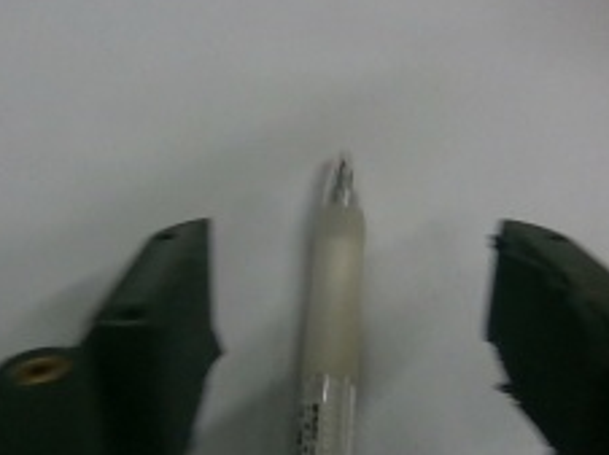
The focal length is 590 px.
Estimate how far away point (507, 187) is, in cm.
15.0
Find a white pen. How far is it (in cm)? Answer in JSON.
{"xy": [332, 327], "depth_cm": 12.6}
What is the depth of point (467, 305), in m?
0.137
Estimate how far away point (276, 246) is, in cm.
13.8
